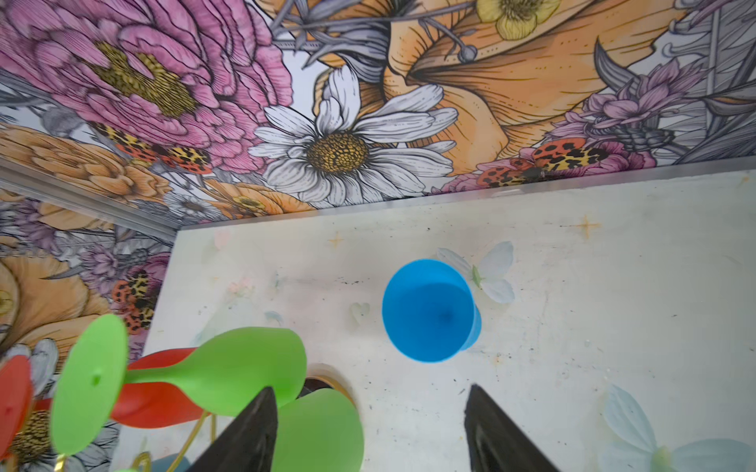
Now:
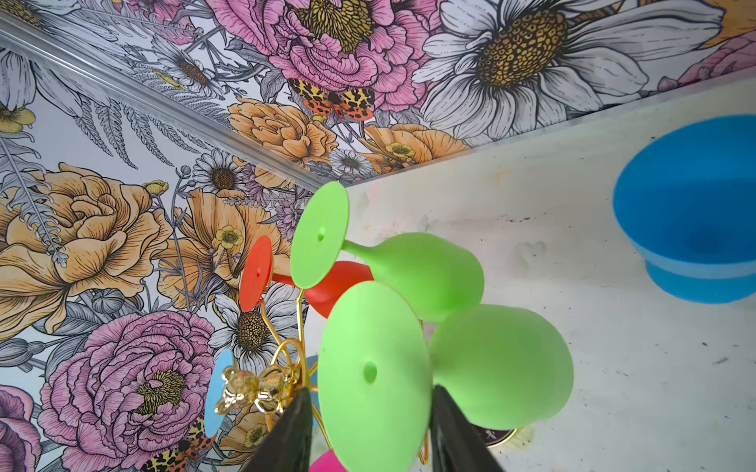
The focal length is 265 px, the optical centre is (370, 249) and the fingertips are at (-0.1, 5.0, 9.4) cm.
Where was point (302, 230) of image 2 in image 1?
[71, 371]
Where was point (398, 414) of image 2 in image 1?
out of view
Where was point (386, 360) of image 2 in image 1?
out of view
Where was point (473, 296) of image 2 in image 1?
[296, 380]
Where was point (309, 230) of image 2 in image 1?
[80, 372]
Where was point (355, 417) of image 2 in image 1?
out of view
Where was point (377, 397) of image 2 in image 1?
out of view
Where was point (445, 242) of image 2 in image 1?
[266, 333]
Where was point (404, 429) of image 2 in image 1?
out of view
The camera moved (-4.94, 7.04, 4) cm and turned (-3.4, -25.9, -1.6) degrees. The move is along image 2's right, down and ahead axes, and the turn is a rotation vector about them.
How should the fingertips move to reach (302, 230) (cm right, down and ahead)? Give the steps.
Match in image 1: (71, 371)
Lens distortion: small, but non-square pixels can throw off triangulation
Depth ≈ 21.1 cm
Right of the camera = (x − centre x) × depth ÷ focal length = (302 − 370) × 21.1 ÷ 265 = -5.4 cm
Down from the camera = (y − centre y) × depth ÷ focal length = (230 − 249) × 21.1 ÷ 265 = -1.5 cm
From the fingertips = (right, down, depth) − fingertips = (-5.4, -1.5, 21.1) − (-0.1, 5.0, 9.4) = (-5.3, -6.5, 11.7) cm
Would closing now pinch that exact spot? no
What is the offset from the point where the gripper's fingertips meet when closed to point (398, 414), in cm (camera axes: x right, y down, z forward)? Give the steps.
Match in image 1: out of view, so can't triangulate
Depth ≈ 10.0 cm
Right of the camera ≈ 1.1 cm
Down from the camera ≈ 5.8 cm
From the fingertips = (right, down, depth) − fingertips = (1.1, 5.8, 10.0) − (-0.1, 5.0, 9.4) = (1.2, 0.8, 0.6) cm
Would closing now pinch that exact spot? yes
